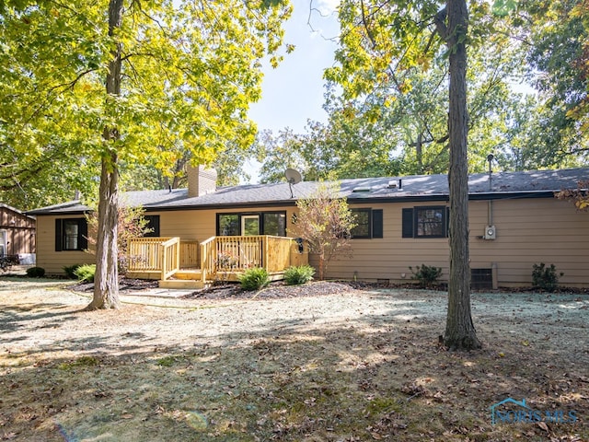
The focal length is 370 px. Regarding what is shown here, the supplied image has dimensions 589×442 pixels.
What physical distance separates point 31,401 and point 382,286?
350 inches

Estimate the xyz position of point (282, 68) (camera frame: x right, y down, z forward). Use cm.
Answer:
(-28, -347, 855)

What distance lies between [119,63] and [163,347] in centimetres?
586

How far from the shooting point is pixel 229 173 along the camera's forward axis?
30.5 m

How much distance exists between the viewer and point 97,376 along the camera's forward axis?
12.5 ft

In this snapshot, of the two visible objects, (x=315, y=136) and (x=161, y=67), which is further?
(x=315, y=136)

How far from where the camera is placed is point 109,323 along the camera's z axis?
6473 millimetres

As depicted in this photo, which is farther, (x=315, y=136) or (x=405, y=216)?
(x=315, y=136)

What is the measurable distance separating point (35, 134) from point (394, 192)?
9337mm

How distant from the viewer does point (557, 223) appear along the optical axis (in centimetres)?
1009

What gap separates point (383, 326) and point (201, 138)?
16.1 ft

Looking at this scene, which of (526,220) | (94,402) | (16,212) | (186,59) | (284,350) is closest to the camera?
(94,402)

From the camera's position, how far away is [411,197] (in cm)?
1105

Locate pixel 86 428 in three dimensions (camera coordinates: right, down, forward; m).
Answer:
(-1.52, 1.52, 2.75)

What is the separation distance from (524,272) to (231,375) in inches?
377

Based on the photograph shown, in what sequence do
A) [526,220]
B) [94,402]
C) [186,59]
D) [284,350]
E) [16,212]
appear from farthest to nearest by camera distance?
[16,212] > [526,220] > [186,59] > [284,350] > [94,402]

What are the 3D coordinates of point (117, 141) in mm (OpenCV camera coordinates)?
(-3161, -1421, 6691)

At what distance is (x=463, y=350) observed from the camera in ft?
13.9

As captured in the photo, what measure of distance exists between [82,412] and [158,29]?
26.4ft

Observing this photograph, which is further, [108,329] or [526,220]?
[526,220]

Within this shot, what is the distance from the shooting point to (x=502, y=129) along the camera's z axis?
23.1m

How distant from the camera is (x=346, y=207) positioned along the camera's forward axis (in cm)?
1078

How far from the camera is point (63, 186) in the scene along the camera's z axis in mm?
18719
